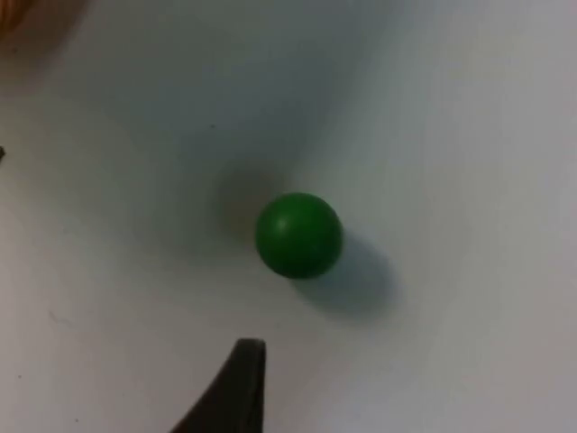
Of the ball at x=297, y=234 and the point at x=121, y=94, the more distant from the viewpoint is the point at x=121, y=94.
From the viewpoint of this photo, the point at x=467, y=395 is 28.2 cm away.
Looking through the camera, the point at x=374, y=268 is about 29.0 cm away.
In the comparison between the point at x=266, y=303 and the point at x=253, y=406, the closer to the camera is the point at x=253, y=406.
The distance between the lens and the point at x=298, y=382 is 27.7 cm.
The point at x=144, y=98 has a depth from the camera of 29.6 cm.
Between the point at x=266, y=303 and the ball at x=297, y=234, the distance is 5.2 cm.
